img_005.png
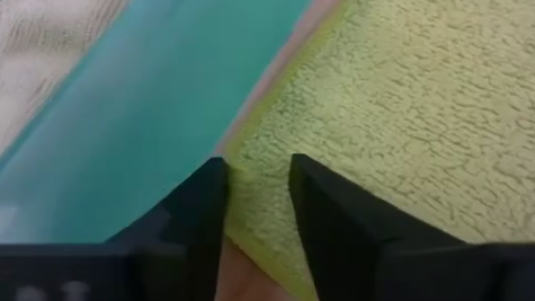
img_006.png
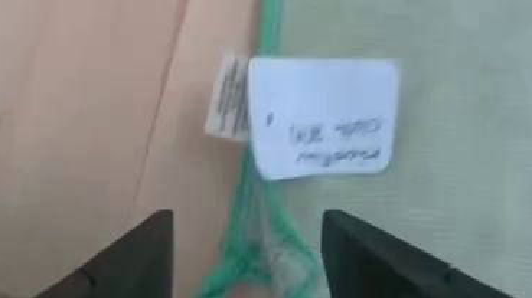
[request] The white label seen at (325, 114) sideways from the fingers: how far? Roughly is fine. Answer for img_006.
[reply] right 1 inch
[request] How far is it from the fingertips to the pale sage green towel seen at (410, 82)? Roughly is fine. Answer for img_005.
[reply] 2 inches
